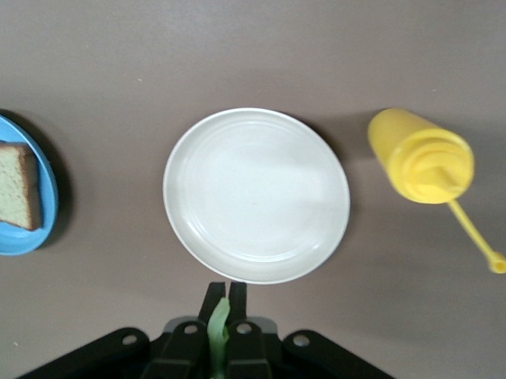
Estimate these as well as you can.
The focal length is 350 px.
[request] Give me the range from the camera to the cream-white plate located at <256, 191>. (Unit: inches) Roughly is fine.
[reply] 15 in
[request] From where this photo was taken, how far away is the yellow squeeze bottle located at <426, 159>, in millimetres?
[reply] 200 mm
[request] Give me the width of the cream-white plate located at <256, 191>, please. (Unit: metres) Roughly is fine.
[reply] 0.20 m
